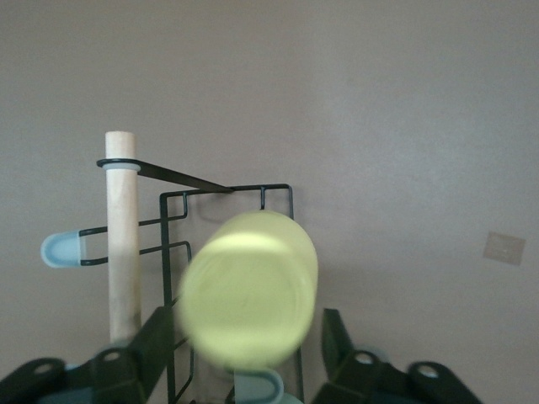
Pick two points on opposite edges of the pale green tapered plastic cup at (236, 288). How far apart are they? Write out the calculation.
Real size ≈ 5.7 cm
Edge pixels: (180, 282), (314, 297)
Size in the image = √((314 − 180)² + (297 − 282)²) = 135 px
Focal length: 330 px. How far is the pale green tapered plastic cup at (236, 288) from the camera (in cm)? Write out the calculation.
Depth = focal length × real size ÷ size in the image = 330 × 5.7 ÷ 135 = 13.9 cm
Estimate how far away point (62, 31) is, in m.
0.363
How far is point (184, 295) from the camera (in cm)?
13.7
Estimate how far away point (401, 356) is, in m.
0.289
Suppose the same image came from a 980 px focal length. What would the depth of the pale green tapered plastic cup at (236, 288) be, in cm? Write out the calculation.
Depth = focal length × real size ÷ size in the image = 980 × 5.7 ÷ 135 = 41.4 cm
